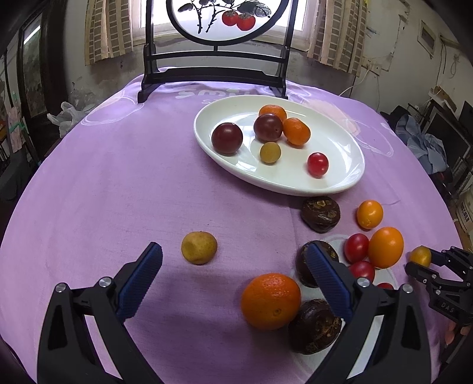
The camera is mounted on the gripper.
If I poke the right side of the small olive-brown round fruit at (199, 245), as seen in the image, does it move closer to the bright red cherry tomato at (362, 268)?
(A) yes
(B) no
(B) no
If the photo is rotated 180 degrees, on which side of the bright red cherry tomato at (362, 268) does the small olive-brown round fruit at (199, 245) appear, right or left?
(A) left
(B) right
(B) right
